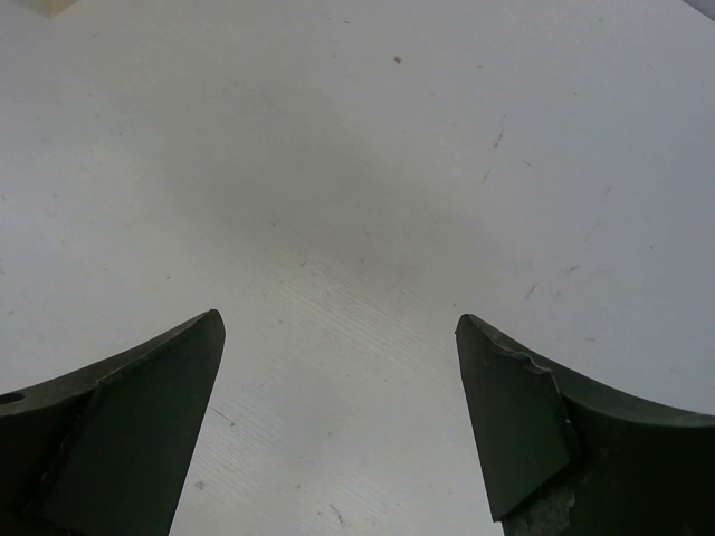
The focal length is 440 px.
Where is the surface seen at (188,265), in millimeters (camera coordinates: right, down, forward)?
(-131, -7, 338)

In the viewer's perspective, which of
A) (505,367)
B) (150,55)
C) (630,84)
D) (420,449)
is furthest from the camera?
(630,84)

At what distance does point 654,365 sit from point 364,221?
0.268m

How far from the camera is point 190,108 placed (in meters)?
0.356

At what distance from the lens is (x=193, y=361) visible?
0.403ft

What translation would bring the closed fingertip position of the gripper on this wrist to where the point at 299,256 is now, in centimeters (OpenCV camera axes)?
(-3.9, -3.1, 19.7)

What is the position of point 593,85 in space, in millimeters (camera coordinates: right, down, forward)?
(214, -172, 392)

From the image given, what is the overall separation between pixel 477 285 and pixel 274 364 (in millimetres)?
173

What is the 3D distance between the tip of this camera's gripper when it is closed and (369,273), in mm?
201

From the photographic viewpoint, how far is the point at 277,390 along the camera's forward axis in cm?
33.0

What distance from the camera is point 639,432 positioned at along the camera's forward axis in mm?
54

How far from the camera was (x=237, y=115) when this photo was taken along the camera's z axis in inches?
14.13

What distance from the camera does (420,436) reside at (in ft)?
1.096

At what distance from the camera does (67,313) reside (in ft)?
1.066

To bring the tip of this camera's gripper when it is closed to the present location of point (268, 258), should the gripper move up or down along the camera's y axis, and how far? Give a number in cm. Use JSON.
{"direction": "up", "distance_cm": 2.9}

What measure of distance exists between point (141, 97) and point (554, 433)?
38.9 centimetres

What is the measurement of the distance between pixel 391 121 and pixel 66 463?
1.144ft

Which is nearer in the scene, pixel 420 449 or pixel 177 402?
pixel 177 402

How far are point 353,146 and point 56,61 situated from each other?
251 millimetres

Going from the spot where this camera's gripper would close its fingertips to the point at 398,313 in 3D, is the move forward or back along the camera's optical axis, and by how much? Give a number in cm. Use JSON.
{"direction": "forward", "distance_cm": 19.7}

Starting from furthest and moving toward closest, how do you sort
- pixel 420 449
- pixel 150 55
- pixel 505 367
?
1. pixel 150 55
2. pixel 420 449
3. pixel 505 367

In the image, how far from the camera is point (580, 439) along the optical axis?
0.069 meters

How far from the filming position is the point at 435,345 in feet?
1.133

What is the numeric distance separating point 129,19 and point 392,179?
25.9 cm

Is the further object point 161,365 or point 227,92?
point 227,92

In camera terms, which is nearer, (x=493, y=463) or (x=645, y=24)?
(x=493, y=463)

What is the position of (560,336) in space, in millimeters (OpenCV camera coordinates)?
(165, 51, 355)
